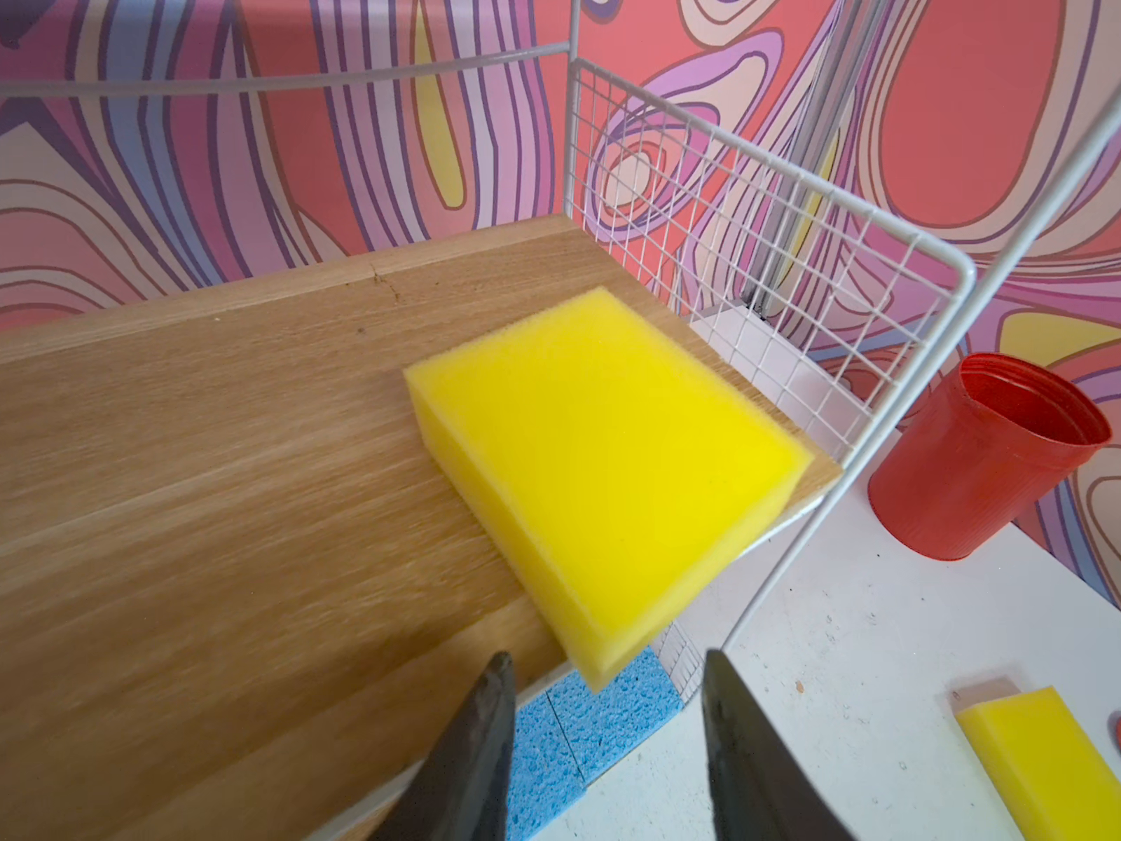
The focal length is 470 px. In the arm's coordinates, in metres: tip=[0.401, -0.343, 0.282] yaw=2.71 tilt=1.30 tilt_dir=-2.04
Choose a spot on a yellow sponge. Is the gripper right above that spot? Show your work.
Yellow sponge: pixel (607, 474)
Spot straight below the gripper: (604, 685)
Error right in the image ≈ -0.002 m
Error up in the image ≈ 0.037 m
Image right, in the arm's axes = (cos(yaw), sin(yaw)) = (cos(2.71), sin(2.71)) = (-0.908, 0.418)
Image up, in the arm's axes = (-sin(yaw), cos(yaw)) = (-0.418, -0.908)
Move = error right · image right + error up · image up = -0.002 · (-0.908, 0.418) + 0.037 · (-0.418, -0.908) = (-0.014, -0.034) m
New position = tip + move = (0.401, -0.343) + (-0.014, -0.034) = (0.387, -0.377) m
Distance to move = √((-0.014)² + (-0.034)²) = 0.037 m
Lined up (within 0.02 m)? 0.037 ≥ 0.02, so no
